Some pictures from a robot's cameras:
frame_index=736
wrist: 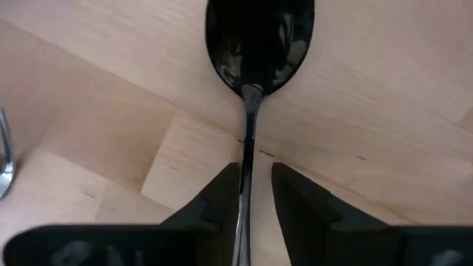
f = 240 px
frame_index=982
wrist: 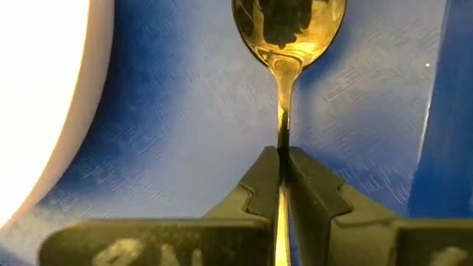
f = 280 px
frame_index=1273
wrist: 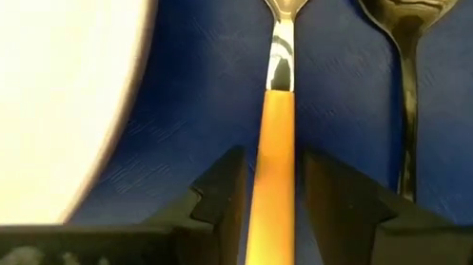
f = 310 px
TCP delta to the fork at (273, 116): 2 mm left, 16 mm up, 2 mm forward.
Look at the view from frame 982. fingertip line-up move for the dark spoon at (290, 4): 0 mm right, 57 mm up.
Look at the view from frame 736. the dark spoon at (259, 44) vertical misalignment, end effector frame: 56 mm up.
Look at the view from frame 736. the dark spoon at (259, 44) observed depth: 93 mm.
